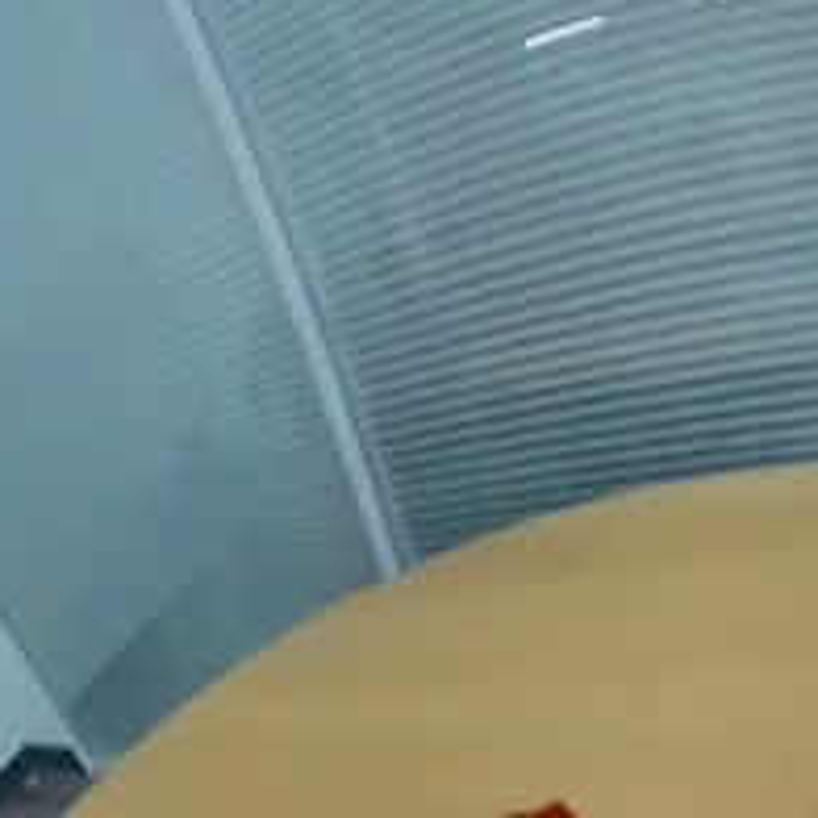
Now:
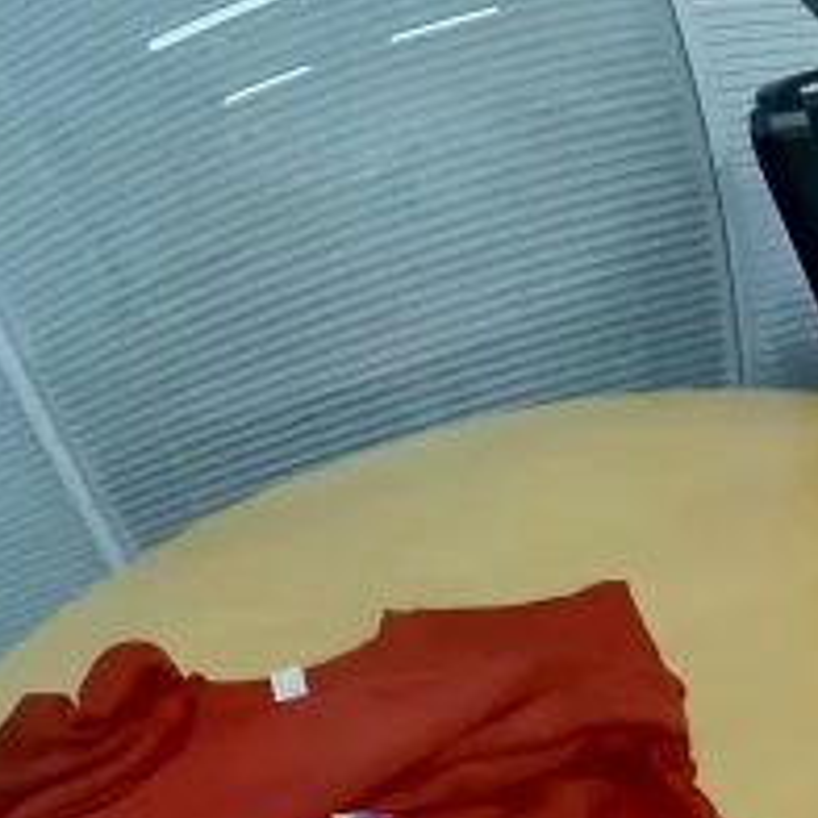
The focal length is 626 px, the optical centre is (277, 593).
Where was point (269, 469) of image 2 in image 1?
[579, 463]
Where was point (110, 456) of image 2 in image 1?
[391, 417]
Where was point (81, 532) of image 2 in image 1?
[341, 497]
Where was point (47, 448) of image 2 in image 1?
[320, 397]
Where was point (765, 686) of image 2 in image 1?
out of view
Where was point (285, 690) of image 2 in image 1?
out of view
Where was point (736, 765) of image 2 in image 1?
out of view
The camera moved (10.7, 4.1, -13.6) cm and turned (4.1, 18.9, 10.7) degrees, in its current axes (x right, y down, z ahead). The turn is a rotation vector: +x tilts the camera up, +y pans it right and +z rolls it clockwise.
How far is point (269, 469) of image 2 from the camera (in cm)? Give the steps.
In image 1: (579, 463)
Lens distortion: too large to triangulate
Depth ≈ 100.2 cm
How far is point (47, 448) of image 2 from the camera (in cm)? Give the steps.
In image 1: (320, 397)
Lens distortion: too large to triangulate
Depth ≈ 98.4 cm
